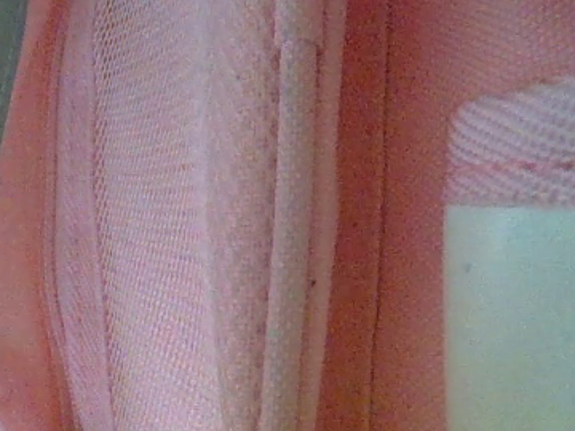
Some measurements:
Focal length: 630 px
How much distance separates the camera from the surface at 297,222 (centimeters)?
~7.3 centimeters
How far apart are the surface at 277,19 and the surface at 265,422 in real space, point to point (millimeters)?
~47 millimeters
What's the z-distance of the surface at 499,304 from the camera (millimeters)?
~67 millimeters
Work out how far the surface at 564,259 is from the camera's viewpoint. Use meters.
~0.062 meters
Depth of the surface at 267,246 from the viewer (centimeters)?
~7.5 centimeters
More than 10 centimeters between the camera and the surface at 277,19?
no
